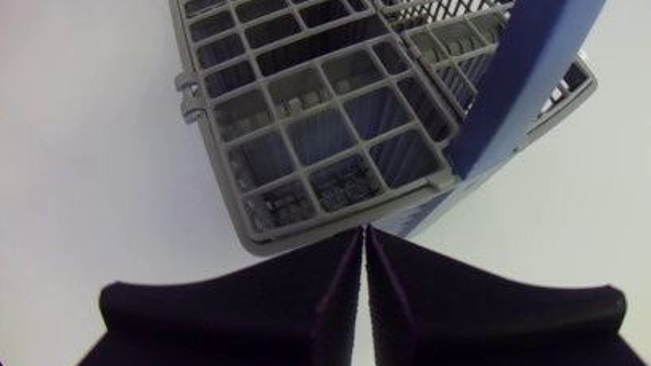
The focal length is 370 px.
Looking through the camera, the point at (637, 156) is about 0.23 metres away.
The distance between the lens and the point at (304, 259) is 0.08 metres.
The point at (601, 223) appears at a camera distance of 0.21 metres.
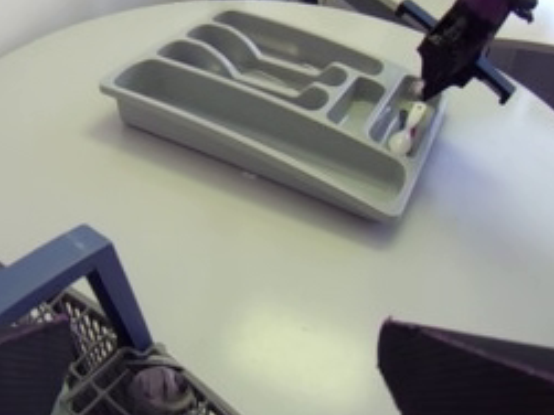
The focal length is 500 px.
Looking through the camera, the point at (224, 1) is about 0.88 metres away.
The distance between the lens and the point at (462, 69) is 0.52 metres.
The point at (221, 201) appears at a camera distance of 0.49 metres.
